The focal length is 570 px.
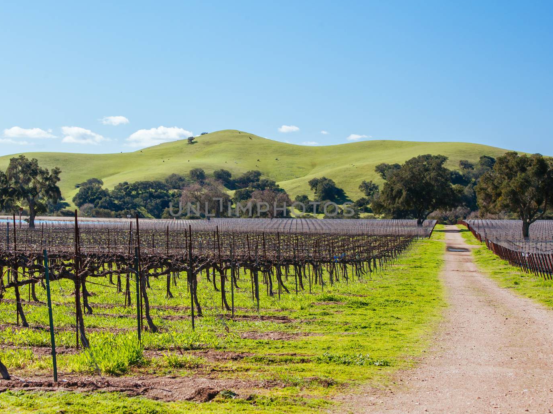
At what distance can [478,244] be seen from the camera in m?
55.1

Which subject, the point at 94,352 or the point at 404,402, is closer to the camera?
the point at 404,402

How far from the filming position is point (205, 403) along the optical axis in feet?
25.7

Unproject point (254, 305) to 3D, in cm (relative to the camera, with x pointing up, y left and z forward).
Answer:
(-309, 71, 1785)

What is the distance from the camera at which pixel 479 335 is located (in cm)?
1293

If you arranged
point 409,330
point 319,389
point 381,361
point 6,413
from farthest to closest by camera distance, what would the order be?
point 409,330 > point 381,361 > point 319,389 > point 6,413

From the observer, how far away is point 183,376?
9349 millimetres

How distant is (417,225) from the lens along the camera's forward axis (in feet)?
232

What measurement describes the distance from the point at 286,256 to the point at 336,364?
54.9 ft

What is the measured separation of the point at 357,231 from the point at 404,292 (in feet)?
144

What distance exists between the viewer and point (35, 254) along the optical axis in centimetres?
2333

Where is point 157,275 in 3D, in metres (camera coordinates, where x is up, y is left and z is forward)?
(-2.26, 3.92, 18.72)

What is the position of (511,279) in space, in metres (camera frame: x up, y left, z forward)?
(-3.17, -10.28, 25.26)

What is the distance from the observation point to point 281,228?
67.5 m

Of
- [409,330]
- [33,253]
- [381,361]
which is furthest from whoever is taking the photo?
[33,253]

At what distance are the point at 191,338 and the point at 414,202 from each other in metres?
65.7

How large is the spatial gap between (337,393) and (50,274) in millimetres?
8312

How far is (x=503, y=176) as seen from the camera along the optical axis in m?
56.3

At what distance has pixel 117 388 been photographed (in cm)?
828

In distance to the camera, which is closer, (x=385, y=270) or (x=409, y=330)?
(x=409, y=330)

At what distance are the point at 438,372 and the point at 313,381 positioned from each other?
2.22 m

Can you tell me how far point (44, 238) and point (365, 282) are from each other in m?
29.6

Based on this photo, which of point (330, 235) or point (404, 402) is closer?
point (404, 402)
